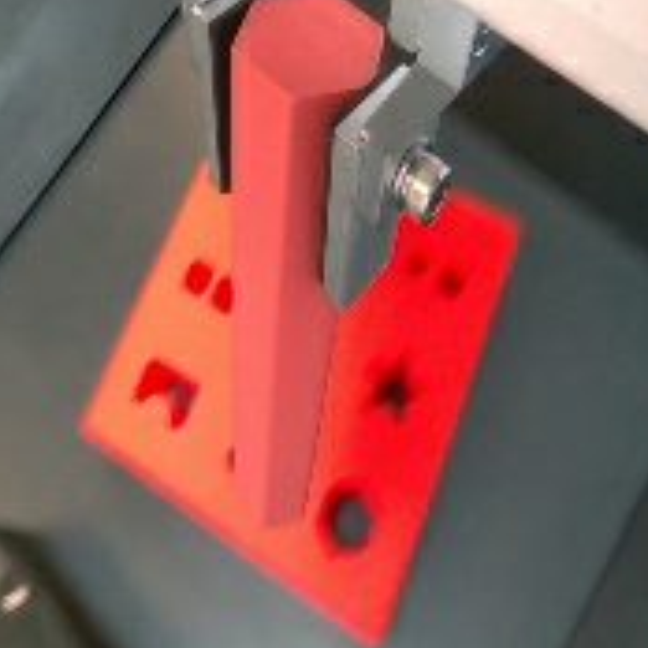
In this image, the depth of the surface at x=452, y=232 is roughly 41.8 centimetres.
In camera coordinates, the surface at x=523, y=109 has a depth of 45.1 centimetres.
The depth of the surface at x=132, y=176 exceeds that of the surface at x=463, y=463 by 8.4 centimetres.
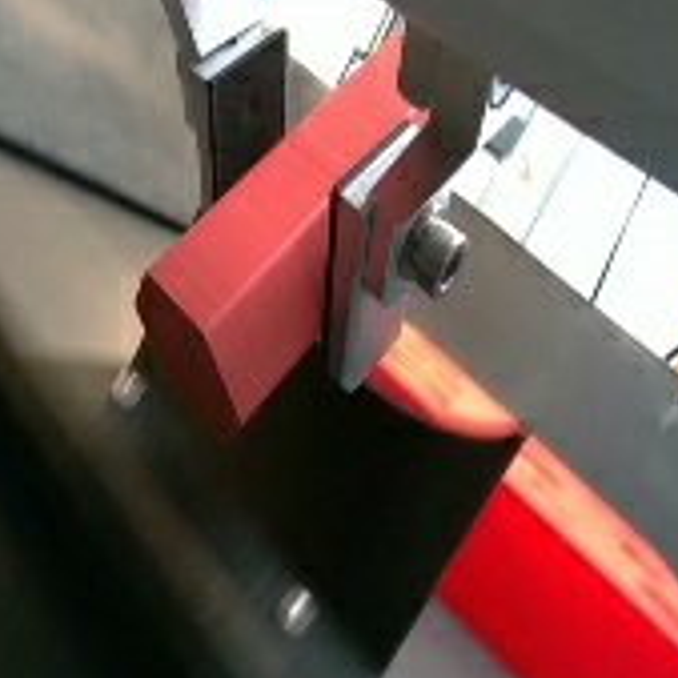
In this image, the depth of the surface at x=667, y=647 is roughly 25.5 centimetres.
In camera coordinates, the surface at x=559, y=162 has a depth of 68.8 centimetres.
The depth of the surface at x=575, y=294 exceeds that of the surface at x=290, y=531 by 40.6 centimetres.
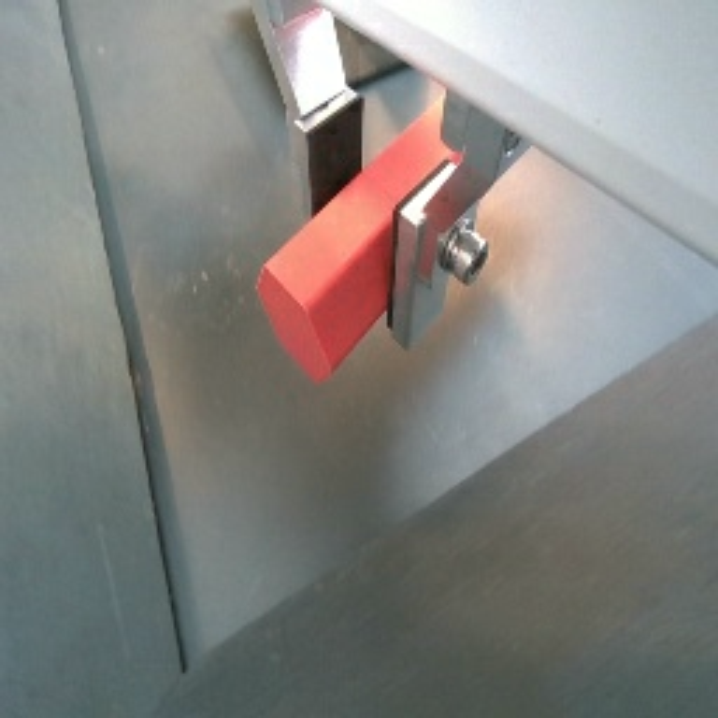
In this image, the depth of the surface at x=54, y=68 is roughly 28.1 centimetres.
In camera coordinates, the surface at x=105, y=514 has a depth of 14.8 centimetres.
The depth of the surface at x=262, y=248 exceeds that of the surface at x=556, y=394 by 4.2 centimetres.
